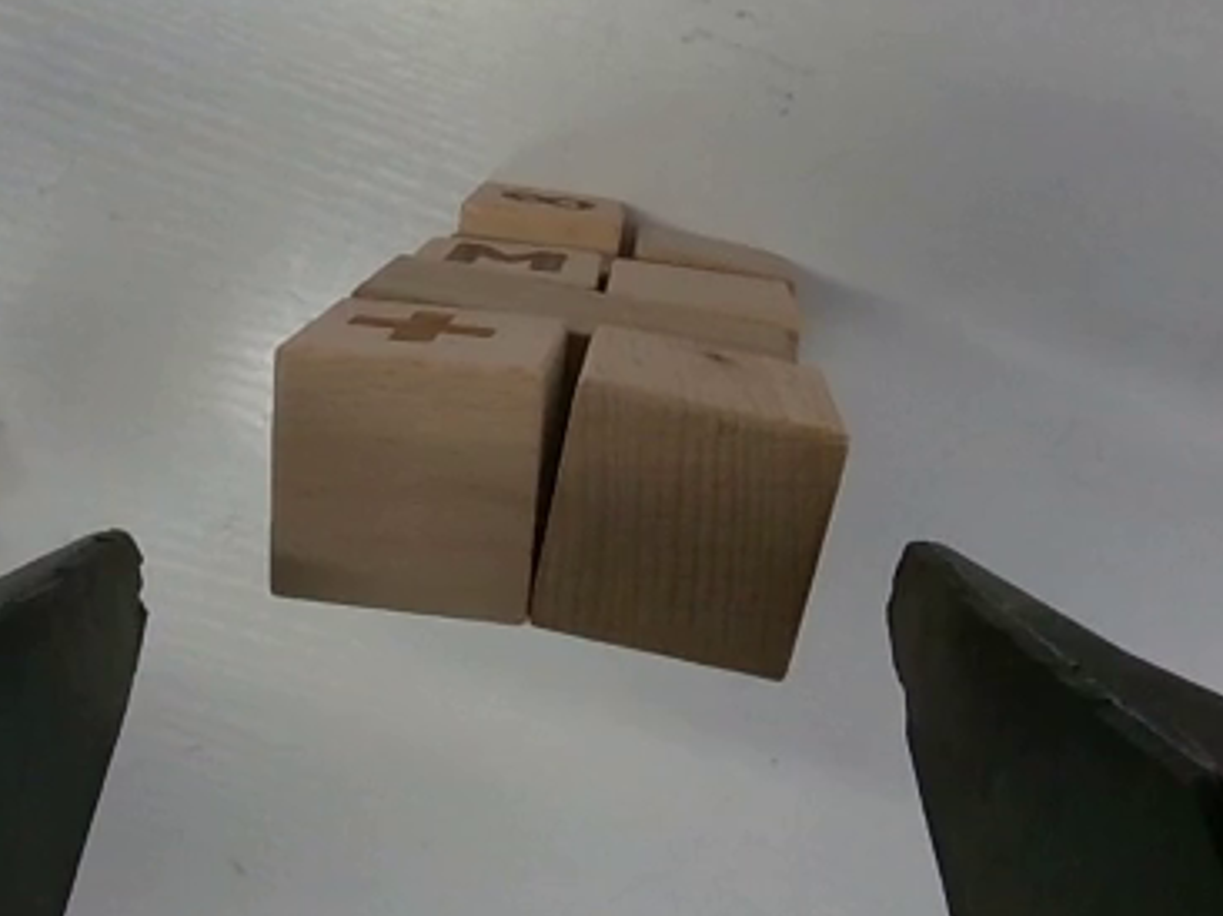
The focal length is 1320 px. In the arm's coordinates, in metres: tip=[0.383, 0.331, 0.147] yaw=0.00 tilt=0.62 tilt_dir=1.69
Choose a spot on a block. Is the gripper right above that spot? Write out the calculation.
Block: pixel (700, 479)
Spot straight below the gripper: (511, 571)
Offset right in the image ≈ 0.021 m
Offset up in the image ≈ 0.012 m
Image right, in the arm's axes = (cos(yaw), sin(yaw)) = (cos(0.00), sin(0.00)) = (1.000, 0.000)
Image up, in the arm's axes = (-sin(yaw), cos(yaw)) = (0.000, 1.000)
Move = offset right · image right + offset up · image up = 0.021 · (1.000, 0.000) + 0.012 · (0.000, 1.000) = (0.021, 0.012) m
Target = tip + move = (0.383, 0.331) + (0.021, 0.012) = (0.404, 0.343) m
Length of the move = √(0.021² + 0.012²) = 0.024 m
Lined up (within 0.02 m)? 0.024 ≥ 0.02, so no
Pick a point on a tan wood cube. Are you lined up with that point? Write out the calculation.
Tan wood cube: pixel (506, 212)
Spot straight below the gripper: (511, 571)
Offset right in the image ≈ -0.014 m
Offset up in the image ≈ 0.029 m
Image right, in the arm's axes = (cos(yaw), sin(yaw)) = (cos(0.00), sin(0.00)) = (1.000, 0.000)
Image up, in the arm's axes = (-sin(yaw), cos(yaw)) = (0.000, 1.000)
Move = offset right · image right + offset up · image up = -0.014 · (1.000, 0.000) + 0.029 · (0.000, 1.000) = (-0.014, 0.029) m
Target = tip + move = (0.383, 0.331) + (-0.014, 0.029) = (0.369, 0.360) m
Length of the move = √((-0.014)² + 0.029²) = 0.032 m
Lined up (within 0.02 m)? 0.032 ≥ 0.02, so no
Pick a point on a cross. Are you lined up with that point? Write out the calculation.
Cross: pixel (422, 329)
Spot straight below the gripper: (511, 571)
Offset right in the image ≈ -0.011 m
Offset up in the image ≈ 0.026 m
Image right, in the arm's axes = (cos(yaw), sin(yaw)) = (cos(0.00), sin(0.00)) = (1.000, 0.000)
Image up, in the arm's axes = (-sin(yaw), cos(yaw)) = (0.000, 1.000)
Move = offset right · image right + offset up · image up = -0.011 · (1.000, 0.000) + 0.026 · (0.000, 1.000) = (-0.011, 0.026) m
Target = tip + move = (0.383, 0.331) + (-0.011, 0.026) = (0.372, 0.357) m
Length of the move = √((-0.011)² + 0.026²) = 0.028 m
Lined up (within 0.02 m)? 0.028 ≥ 0.02, so no
